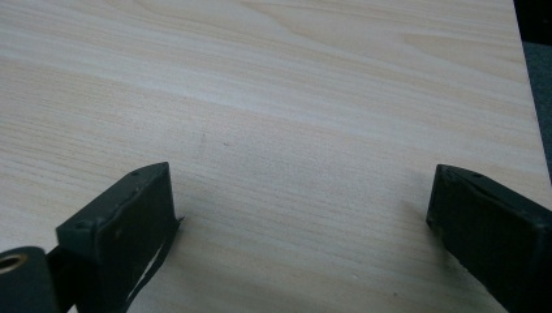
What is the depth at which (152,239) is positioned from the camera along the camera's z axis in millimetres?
73

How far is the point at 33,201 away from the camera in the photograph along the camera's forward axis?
0.341 feet

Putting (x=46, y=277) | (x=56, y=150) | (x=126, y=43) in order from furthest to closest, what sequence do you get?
(x=126, y=43), (x=56, y=150), (x=46, y=277)

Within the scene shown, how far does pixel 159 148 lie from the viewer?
0.114 m

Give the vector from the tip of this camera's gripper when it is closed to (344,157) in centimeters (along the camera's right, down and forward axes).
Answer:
(1.9, -0.6, 0.1)

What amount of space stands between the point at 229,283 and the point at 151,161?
0.056 metres

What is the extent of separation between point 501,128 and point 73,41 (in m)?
0.206

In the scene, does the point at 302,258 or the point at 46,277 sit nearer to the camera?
the point at 46,277

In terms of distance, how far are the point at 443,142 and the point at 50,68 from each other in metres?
0.181

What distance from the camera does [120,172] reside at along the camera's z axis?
109 millimetres

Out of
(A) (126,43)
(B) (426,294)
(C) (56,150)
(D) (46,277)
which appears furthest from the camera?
(A) (126,43)

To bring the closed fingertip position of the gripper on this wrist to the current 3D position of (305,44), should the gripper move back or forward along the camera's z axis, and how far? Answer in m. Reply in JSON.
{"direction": "forward", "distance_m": 0.029}

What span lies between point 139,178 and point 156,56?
0.287ft

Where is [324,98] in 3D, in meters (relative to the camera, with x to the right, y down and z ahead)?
(0.022, -0.026, 0.126)

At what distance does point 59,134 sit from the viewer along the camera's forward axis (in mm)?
117

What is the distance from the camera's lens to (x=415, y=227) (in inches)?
3.95

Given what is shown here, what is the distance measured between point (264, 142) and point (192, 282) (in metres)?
0.057

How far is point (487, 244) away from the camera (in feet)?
0.220

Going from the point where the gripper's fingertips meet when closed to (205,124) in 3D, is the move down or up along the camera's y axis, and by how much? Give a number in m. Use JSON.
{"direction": "up", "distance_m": 0.020}

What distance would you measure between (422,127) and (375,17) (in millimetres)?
70

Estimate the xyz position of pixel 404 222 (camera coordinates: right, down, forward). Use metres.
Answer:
(0.046, 0.024, 0.101)

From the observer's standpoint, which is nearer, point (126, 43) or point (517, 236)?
point (517, 236)

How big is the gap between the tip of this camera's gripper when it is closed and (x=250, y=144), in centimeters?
2.2

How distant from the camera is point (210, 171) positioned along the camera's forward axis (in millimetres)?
110

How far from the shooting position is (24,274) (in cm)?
4.6

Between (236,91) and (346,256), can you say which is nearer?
(346,256)

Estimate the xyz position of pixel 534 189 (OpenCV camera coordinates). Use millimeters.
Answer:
(99, 13, 107)
